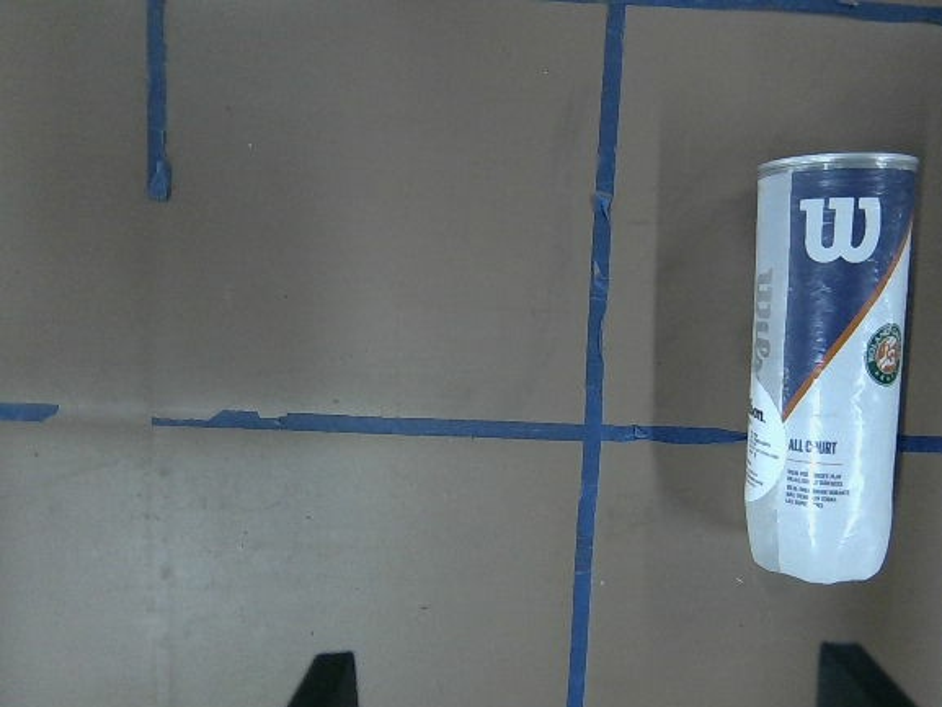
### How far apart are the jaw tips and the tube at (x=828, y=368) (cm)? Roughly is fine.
About 26 cm.

